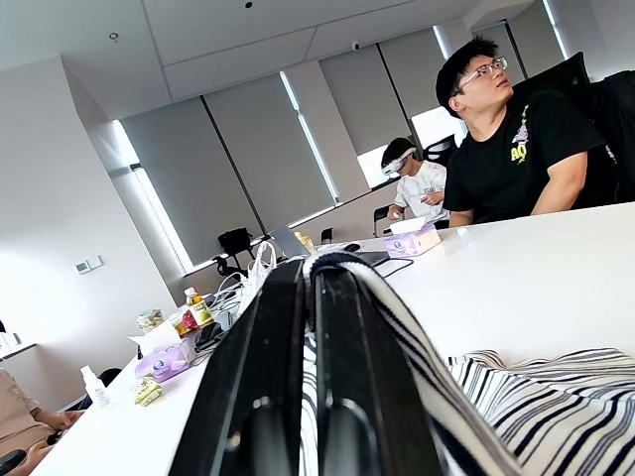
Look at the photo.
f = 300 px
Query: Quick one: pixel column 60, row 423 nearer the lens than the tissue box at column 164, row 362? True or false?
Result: False
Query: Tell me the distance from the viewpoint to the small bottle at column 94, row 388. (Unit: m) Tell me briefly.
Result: Roughly 0.715 m from the viewpoint.
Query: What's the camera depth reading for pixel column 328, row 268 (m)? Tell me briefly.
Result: Depth: 0.085 m.
